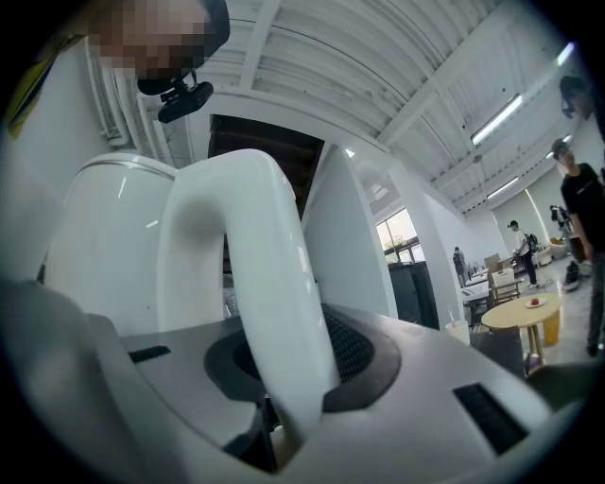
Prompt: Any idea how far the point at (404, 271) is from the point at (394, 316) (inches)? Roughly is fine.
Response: 26 inches

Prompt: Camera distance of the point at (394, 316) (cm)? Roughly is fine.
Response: 82 centimetres

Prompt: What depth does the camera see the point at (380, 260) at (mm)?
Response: 963 millimetres

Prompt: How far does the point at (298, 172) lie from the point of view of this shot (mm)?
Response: 1723 millimetres

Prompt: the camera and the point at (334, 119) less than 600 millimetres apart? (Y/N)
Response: N

